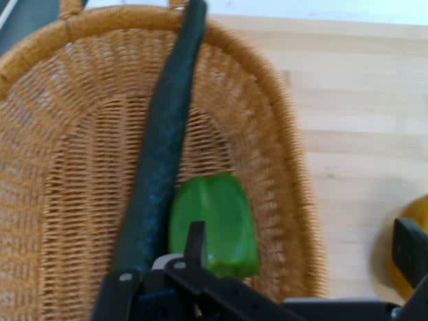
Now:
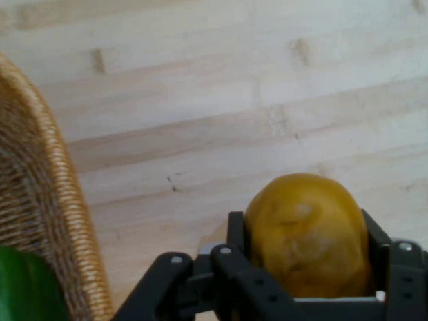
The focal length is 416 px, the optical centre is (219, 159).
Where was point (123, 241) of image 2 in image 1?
hidden
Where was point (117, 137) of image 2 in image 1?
hidden
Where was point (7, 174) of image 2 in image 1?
[215, 138]
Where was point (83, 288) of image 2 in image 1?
[304, 208]
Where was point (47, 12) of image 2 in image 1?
[252, 37]
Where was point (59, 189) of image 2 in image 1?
[292, 143]
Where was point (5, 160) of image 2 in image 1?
[215, 129]
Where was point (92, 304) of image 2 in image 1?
[309, 219]
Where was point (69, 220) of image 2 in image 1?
[297, 164]
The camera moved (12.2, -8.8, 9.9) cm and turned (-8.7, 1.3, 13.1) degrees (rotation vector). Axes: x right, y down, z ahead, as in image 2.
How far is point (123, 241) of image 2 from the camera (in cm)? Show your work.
Same point in image 1: hidden, so can't triangulate
Estimated depth: about 28.5 cm
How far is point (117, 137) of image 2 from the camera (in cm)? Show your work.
Same point in image 1: hidden, so can't triangulate
Estimated depth: about 30.5 cm
